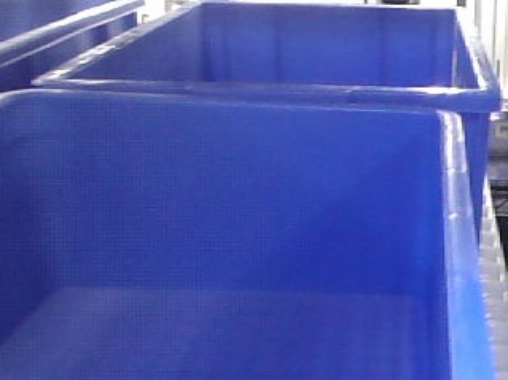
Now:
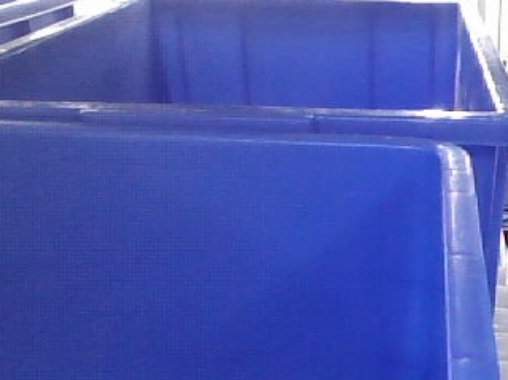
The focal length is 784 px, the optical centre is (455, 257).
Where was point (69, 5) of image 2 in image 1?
[133, 11]
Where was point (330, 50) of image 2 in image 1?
[348, 47]
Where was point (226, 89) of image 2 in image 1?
[262, 80]
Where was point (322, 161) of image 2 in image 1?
[358, 121]
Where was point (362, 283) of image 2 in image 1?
[384, 211]
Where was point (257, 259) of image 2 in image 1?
[310, 193]
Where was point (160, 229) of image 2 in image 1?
[243, 170]
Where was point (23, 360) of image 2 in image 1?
[140, 266]
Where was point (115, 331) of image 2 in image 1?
[207, 245]
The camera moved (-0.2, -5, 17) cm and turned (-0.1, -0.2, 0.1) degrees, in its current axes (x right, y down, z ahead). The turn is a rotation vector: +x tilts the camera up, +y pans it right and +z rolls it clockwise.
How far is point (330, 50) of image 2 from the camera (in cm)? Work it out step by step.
In image 1: (348, 47)
Lens distortion: small
Corrected for the turn = (348, 47) rotated by (0.1, 0.2, -0.1) degrees = (350, 46)
Shift in x = 350 - 330 = 20 px
Pixels from centre = 350 - 455 = -105 px
Depth = (focal length * move right - pixels from centre * move ahead) / shift = (784 * (-0.2) - (-105) * 17) / 20 = (-156.8 - (-1785)) / 20 = 1628.2 / 20 = 81.4 cm
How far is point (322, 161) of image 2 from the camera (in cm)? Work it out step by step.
In image 1: (358, 121)
Lens distortion: small
Corrected for the turn = (358, 121) rotated by (0.1, 0.2, -0.1) degrees = (361, 120)
Shift in y = 120 - 161 = -41 px
Pixels from centre = 120 - 257 = -137 px
Depth = (focal length * move down - pixels from centre * move ahead) / shift = (784 * (-5) - (-137) * 17) / (-41) = (-3920 - (-2329)) / (-41) = -1591 / (-41) = 38.8 cm
